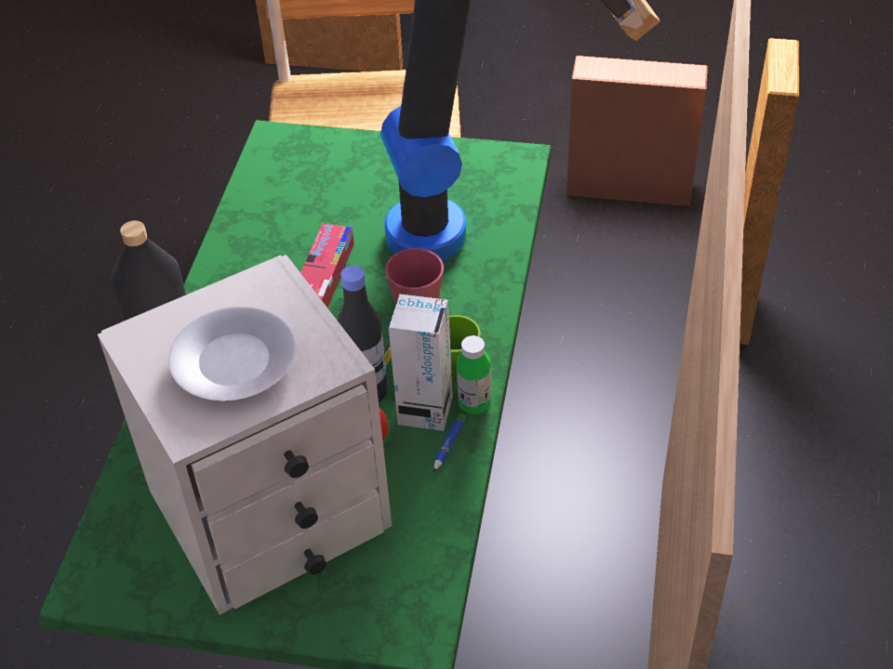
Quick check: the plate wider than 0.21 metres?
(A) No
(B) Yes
A
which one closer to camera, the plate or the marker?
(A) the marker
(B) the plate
B
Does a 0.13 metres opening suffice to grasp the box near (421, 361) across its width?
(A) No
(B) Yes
B
